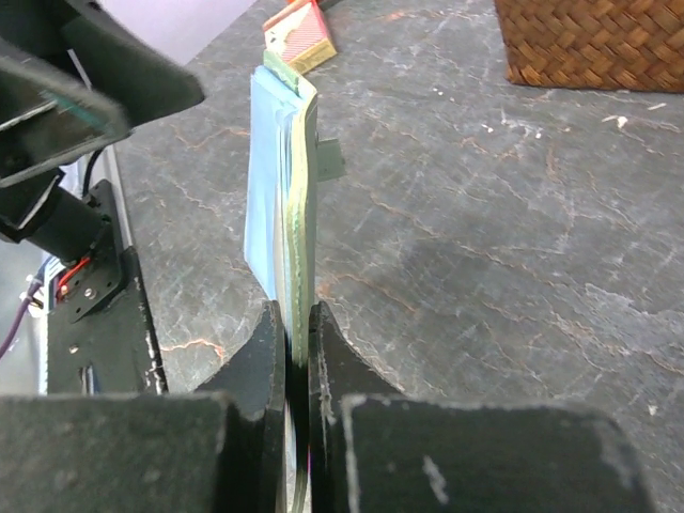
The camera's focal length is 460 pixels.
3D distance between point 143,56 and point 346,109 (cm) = 20.4
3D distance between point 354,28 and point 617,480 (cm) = 48.9
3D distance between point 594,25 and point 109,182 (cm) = 49.6
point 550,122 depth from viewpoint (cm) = 29.3
